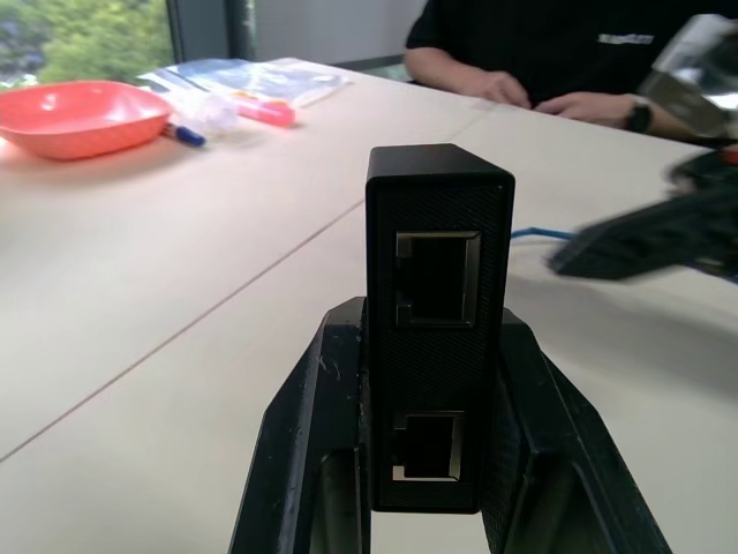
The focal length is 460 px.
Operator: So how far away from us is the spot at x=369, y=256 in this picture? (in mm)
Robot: Around 68 millimeters
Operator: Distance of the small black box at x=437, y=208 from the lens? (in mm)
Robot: Around 65 millimeters
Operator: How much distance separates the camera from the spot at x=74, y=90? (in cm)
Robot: Around 48.0 centimeters
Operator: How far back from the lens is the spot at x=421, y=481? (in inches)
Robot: Around 3.0 inches
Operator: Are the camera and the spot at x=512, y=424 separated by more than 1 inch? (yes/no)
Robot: Yes
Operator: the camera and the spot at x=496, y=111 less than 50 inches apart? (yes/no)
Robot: Yes
